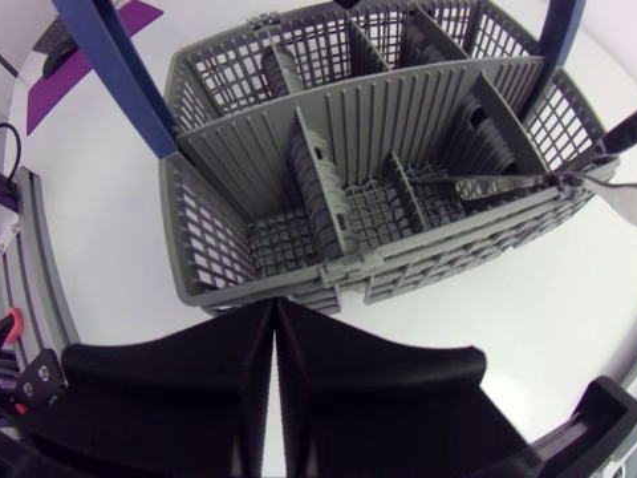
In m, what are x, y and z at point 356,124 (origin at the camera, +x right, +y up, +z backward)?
(0.025, 0.070, -0.176)

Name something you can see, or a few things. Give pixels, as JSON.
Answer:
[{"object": "basket", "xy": [304, 159]}]

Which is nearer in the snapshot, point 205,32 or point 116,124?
point 116,124

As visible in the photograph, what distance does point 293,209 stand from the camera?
23.0 centimetres

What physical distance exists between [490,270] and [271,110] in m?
0.189

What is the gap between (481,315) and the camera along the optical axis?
0.194 metres

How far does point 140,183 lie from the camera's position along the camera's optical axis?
0.257 m

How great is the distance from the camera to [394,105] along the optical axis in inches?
6.68

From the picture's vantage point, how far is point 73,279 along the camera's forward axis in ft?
0.765

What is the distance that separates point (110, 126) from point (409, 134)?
34.3 centimetres

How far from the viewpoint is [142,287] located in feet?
0.734

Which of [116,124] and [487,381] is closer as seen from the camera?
[487,381]

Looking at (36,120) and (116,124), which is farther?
(36,120)

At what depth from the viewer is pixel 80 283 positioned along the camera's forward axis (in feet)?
0.758

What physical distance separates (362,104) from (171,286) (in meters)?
0.196

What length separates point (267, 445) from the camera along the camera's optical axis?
0.178 meters

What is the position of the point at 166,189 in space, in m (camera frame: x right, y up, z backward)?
(-0.074, 0.024, -0.132)

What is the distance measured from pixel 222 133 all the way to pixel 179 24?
387 millimetres
